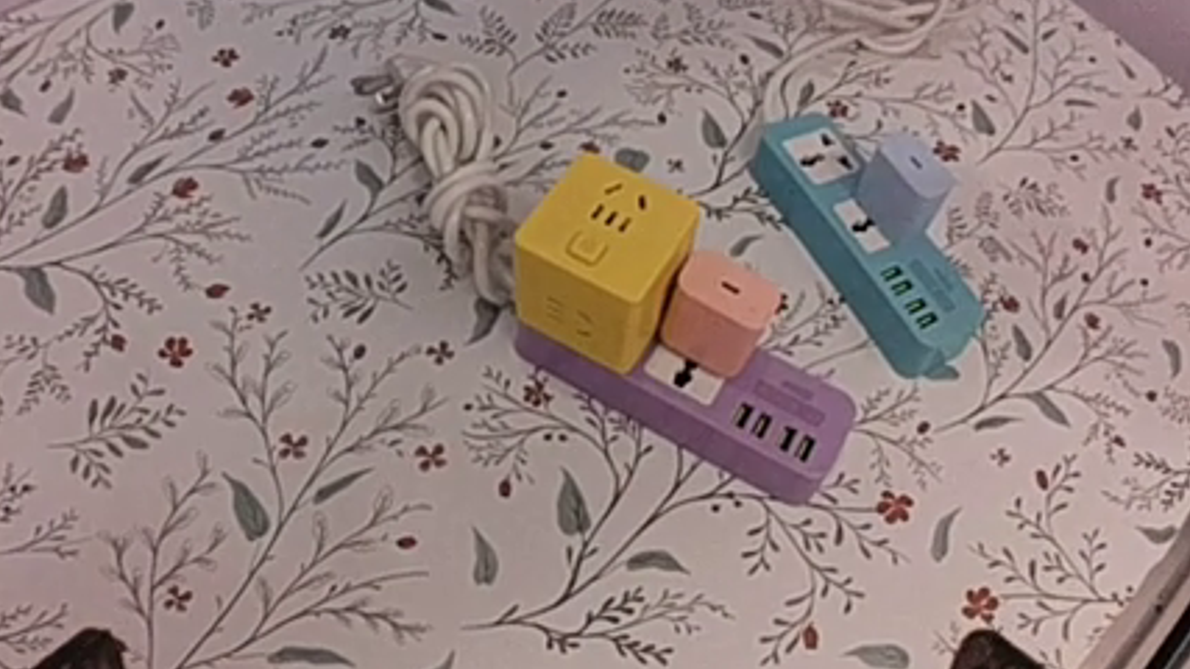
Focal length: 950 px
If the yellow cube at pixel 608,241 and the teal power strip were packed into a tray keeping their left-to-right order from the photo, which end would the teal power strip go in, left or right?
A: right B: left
A
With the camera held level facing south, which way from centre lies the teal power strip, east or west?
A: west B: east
A
